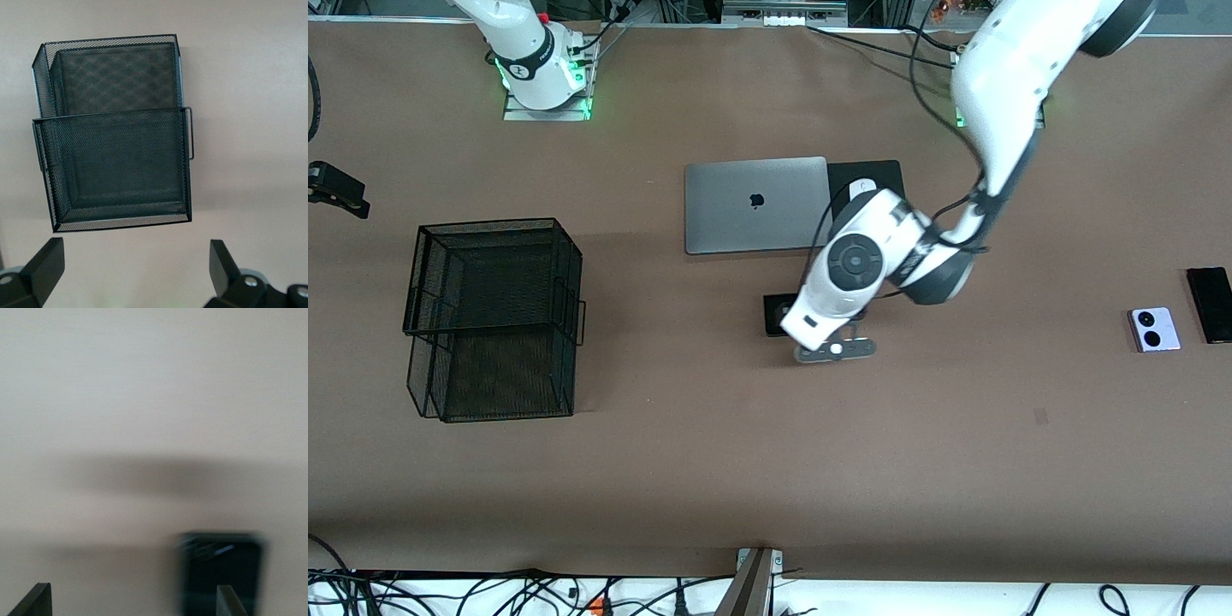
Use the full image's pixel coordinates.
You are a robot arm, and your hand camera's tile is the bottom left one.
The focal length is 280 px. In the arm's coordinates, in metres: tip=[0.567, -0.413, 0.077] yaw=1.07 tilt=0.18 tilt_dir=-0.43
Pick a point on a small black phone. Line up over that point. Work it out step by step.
Small black phone: at (221, 577)
Going straight down, the gripper lands at: (139, 532)
Offset right in the picture ~ 0.068 m
Offset up in the picture ~ -0.032 m
Picture right, in the arm's axes = (cos(yaw), sin(yaw)) = (cos(1.07), sin(1.07)) = (0.480, 0.877)
Picture up, in the arm's axes = (-sin(yaw), cos(yaw)) = (-0.877, 0.480)
Move = offset right * picture right + offset up * picture up = 0.068 * (0.480, 0.877) + (-0.032) * (-0.877, 0.480) = (0.061, 0.044) m
New position = tip + move = (0.567, -0.413) + (0.061, 0.044) = (0.628, -0.369) m
Length of the move = sqrt(0.061**2 + 0.044**2) = 0.075 m
Already lined up (within 0.02 m)? 0.075 >= 0.02, so no
